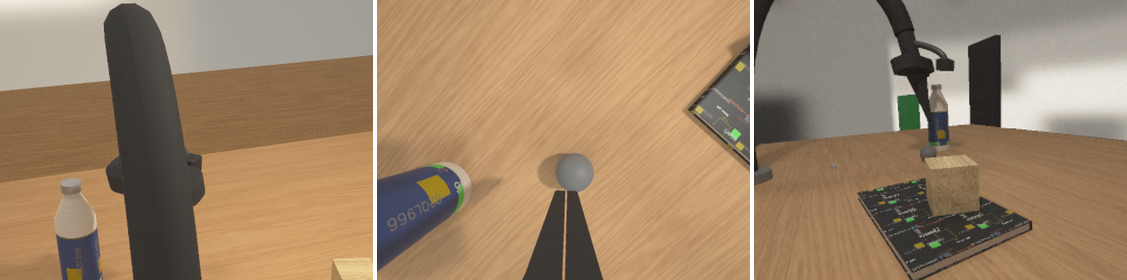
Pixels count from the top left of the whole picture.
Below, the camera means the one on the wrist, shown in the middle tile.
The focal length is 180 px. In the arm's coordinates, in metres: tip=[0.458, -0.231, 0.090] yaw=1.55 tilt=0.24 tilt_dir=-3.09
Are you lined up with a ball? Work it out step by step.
Ball: pixel (574, 172)
Where the gripper would land: (567, 170)
Offset right in the picture ≈ 0.006 m
Offset up in the picture ≈ -0.001 m
Picture right, in the arm's axes = (cos(yaw), sin(yaw)) = (cos(1.55), sin(1.55)) = (0.021, 1.000)
Picture up, in the arm's axes = (-sin(yaw), cos(yaw)) = (-1.000, 0.021)
Move = offset right × picture right + offset up × picture up = 0.006 × (0.021, 1.000) + (-0.001) × (-1.000, 0.021) = (0.001, 0.006) m
Target = tip + move = (0.458, -0.231) + (0.001, 0.006) = (0.459, -0.225) m
Length of the move = √(0.001² + 0.006²) = 0.006 m
Lined up (within 0.02 m)? 0.006 < 0.02, so yes
